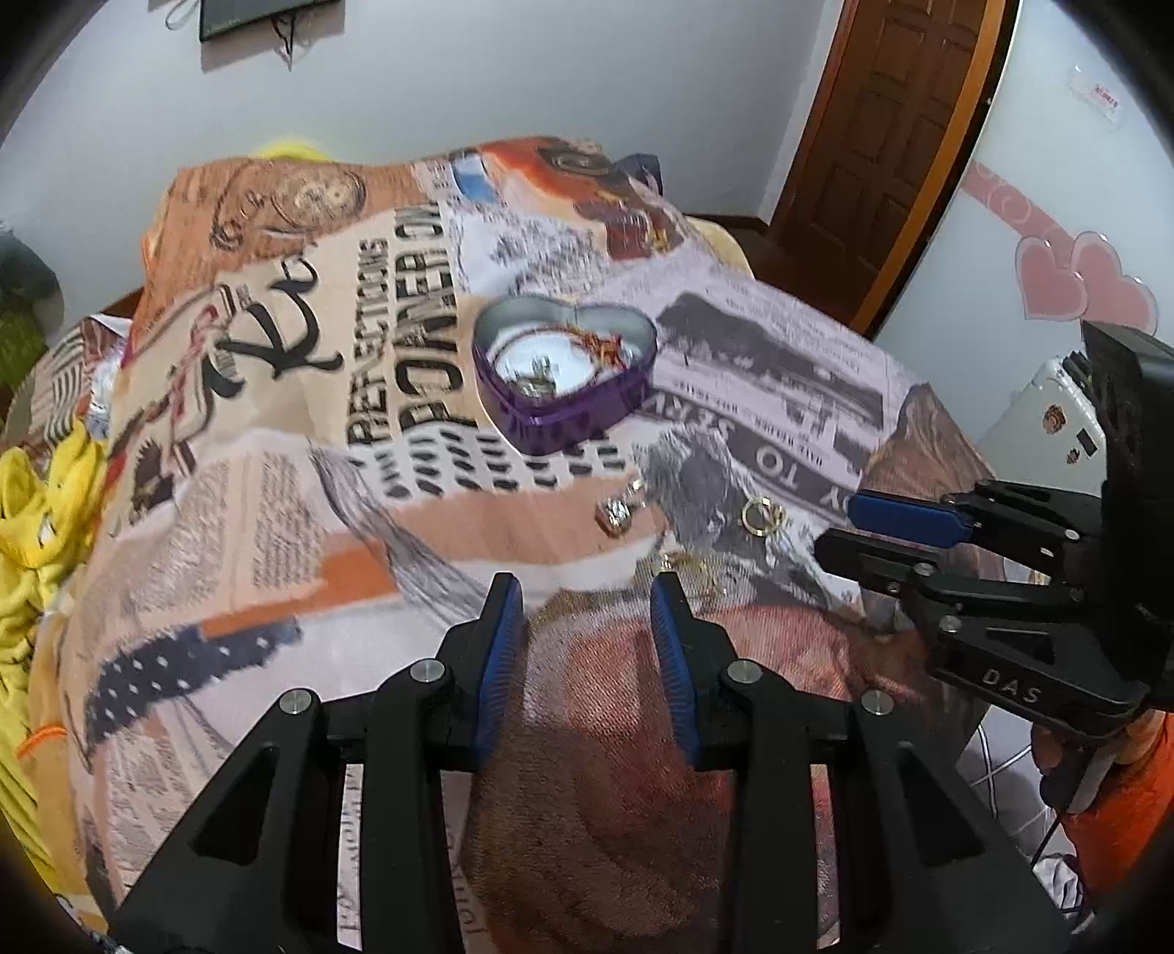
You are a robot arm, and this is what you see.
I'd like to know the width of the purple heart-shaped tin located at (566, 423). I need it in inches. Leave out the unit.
3.5

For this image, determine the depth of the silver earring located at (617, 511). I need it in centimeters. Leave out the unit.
19.4

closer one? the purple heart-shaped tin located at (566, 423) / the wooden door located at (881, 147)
purple heart-shaped tin

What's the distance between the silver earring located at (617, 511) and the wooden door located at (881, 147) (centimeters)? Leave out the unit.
201.7

